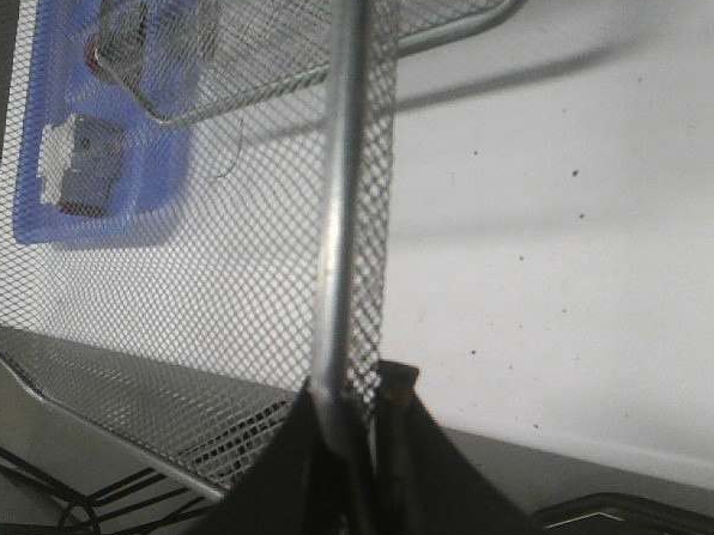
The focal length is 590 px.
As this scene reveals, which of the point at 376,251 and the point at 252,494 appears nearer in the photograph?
the point at 252,494

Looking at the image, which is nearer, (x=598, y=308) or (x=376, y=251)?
(x=376, y=251)

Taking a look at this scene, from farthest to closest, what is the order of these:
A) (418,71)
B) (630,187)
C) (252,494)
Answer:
(418,71)
(630,187)
(252,494)

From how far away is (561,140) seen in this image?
201mm

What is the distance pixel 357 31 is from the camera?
0.090 m

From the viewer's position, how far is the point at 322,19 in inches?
9.24

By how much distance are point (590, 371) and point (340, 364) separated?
12.5cm

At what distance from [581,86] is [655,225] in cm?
5.4

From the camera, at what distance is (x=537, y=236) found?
20.3 cm

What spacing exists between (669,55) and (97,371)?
244 mm

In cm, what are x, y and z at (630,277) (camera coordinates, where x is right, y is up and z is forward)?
(8.3, -0.3, 18.1)

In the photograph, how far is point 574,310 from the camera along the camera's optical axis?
191 mm

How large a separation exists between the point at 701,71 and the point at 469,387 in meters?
0.124

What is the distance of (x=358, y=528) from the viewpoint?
3.51 inches

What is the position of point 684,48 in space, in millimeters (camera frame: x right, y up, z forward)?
(97, 65, 177)

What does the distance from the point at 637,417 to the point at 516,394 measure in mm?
39

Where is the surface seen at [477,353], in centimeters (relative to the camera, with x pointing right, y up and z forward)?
(4.3, -3.1, 21.4)

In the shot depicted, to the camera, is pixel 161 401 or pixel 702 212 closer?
pixel 702 212

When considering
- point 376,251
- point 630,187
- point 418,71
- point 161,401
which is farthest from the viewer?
point 418,71

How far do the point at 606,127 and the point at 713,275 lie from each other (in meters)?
0.056

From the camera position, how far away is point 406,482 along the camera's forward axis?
0.252ft

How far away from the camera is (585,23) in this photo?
199mm

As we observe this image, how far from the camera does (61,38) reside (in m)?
0.318
